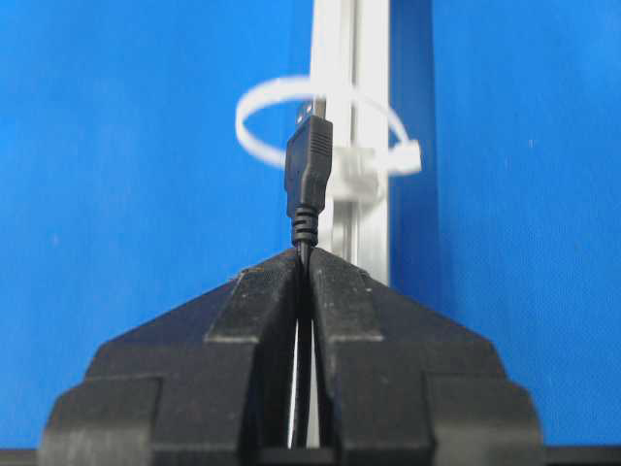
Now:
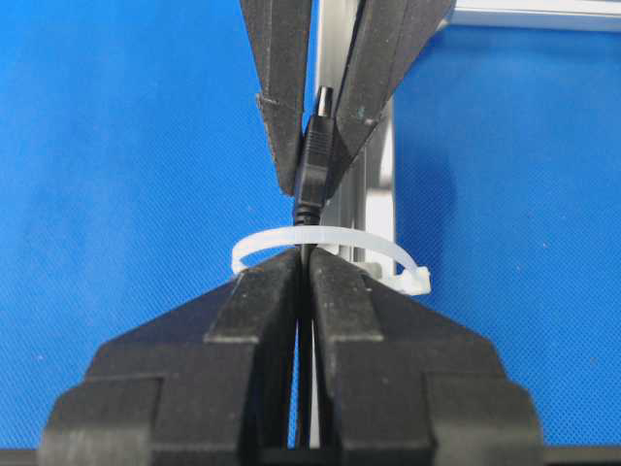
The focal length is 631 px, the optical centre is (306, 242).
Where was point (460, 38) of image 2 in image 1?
out of view
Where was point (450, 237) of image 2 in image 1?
[441, 136]
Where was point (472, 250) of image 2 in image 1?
[461, 149]
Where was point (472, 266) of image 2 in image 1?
[461, 162]
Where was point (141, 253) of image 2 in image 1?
[150, 149]
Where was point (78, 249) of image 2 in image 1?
[91, 145]
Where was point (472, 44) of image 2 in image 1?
out of view
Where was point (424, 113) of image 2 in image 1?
[418, 25]
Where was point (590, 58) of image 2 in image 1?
out of view
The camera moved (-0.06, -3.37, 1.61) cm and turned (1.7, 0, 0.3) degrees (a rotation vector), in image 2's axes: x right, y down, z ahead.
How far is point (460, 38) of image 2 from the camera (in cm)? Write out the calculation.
Same point in image 1: out of view, so can't triangulate
Depth ≈ 28.5 cm
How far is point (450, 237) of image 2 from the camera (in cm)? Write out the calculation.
Same point in image 1: (441, 136)
Lens distortion: small
Without the rotation = (441, 136) rotated by (-1.7, 0, -0.3) degrees = (440, 154)
Disparity in y = 154 - 237 = -83 px
Pixels from centre = 154 - 242 = -88 px
Depth = (focal length · move down - pixels from centre · move ahead) / disparity = (631 · (-3.37) - (-88) · 1.61) / (-83) = (-2126.47 - (-141.68)) / (-83) = -1984.79 / (-83) = 23.9 cm
